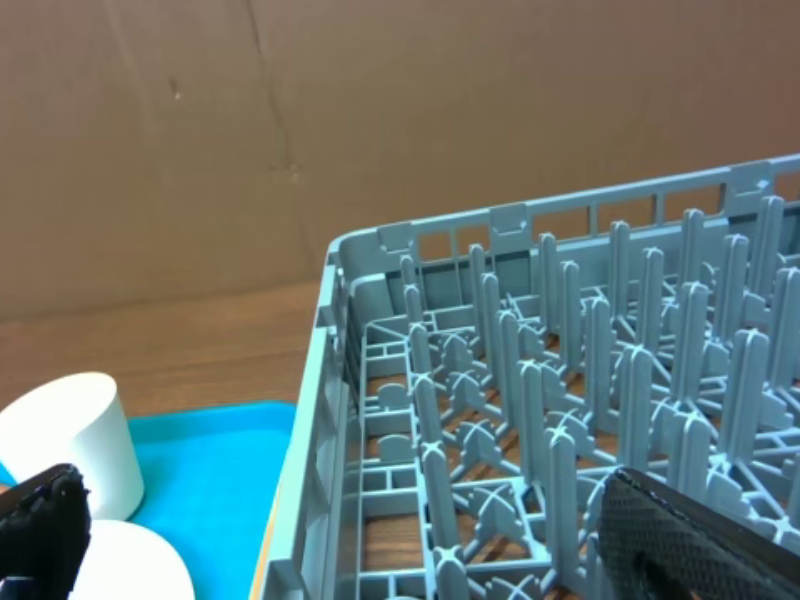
Estimate the distance between the fingertips and the teal tray at 210,450. Answer in cm. around 33.1 cm
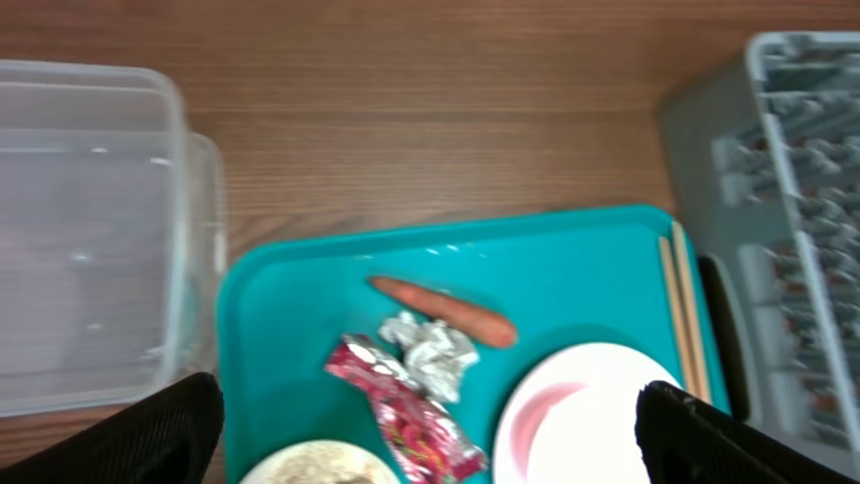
Estimate the distance between the fingertips and the teal tray at 562,269. Answer in cm. around 32.0 cm
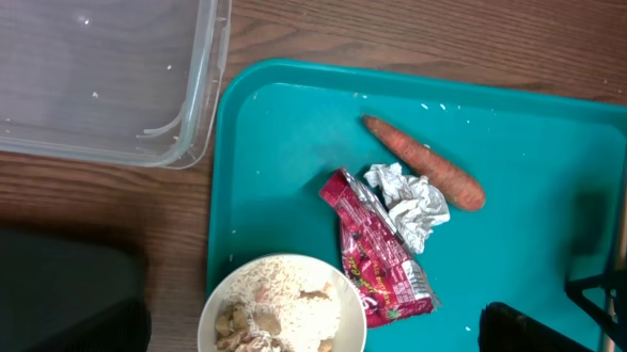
Estimate the distance between the fingertips and the orange carrot stick at 458,186. Answer in cm. around 22.1 cm
